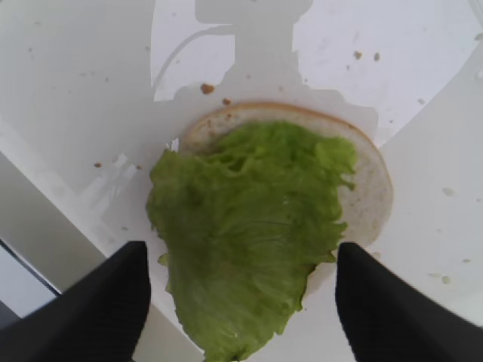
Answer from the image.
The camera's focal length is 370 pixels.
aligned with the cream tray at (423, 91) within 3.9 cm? no
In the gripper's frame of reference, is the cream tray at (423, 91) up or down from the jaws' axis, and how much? up by 0.051 m
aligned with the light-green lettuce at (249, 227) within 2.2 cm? yes
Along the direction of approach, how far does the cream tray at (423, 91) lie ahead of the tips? 0.038 m
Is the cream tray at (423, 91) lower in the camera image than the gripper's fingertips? no
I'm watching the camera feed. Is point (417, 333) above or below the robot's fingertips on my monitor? below
